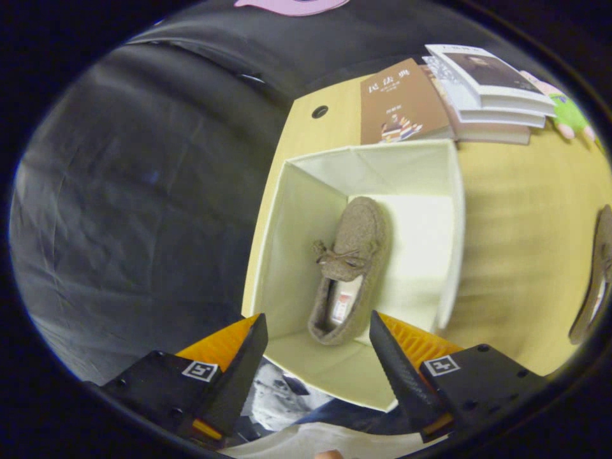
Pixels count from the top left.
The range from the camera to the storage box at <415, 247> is 26 cm.
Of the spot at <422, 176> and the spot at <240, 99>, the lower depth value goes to the spot at <422, 176>.
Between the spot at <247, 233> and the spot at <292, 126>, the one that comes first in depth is the spot at <292, 126>.
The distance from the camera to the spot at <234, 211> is 68 cm.
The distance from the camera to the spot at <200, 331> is 58 cm.
